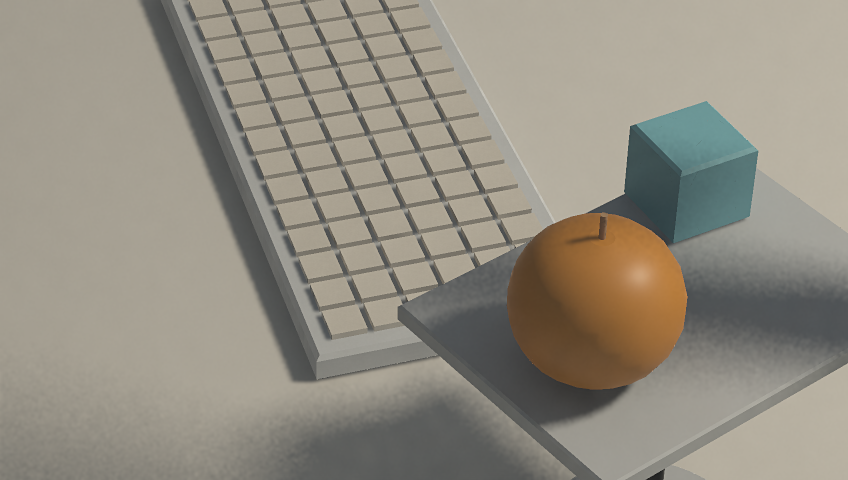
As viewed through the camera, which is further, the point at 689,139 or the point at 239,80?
the point at 239,80

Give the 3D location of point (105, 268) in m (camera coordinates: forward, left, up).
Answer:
(1.121, 0.144, -0.013)

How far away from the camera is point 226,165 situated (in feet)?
3.874

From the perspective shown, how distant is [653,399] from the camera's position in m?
0.875

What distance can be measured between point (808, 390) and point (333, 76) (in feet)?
0.951

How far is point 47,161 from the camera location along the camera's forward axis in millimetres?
1180

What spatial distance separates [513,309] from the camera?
0.860 metres

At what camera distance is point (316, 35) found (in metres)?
1.235

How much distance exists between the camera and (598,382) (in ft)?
2.806

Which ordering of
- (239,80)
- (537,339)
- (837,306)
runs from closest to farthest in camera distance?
(537,339) < (837,306) < (239,80)

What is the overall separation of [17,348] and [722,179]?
332 mm

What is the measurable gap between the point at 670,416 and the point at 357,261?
0.266m

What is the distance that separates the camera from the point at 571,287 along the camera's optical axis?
2.762 ft

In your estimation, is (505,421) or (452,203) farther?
(452,203)

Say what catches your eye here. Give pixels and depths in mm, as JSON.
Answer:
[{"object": "block", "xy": [690, 171], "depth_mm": 920}]

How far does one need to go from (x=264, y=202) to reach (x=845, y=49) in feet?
1.062

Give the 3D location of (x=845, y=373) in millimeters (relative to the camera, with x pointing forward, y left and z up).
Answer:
(1078, -183, -58)

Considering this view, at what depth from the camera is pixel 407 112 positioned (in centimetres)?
118.7
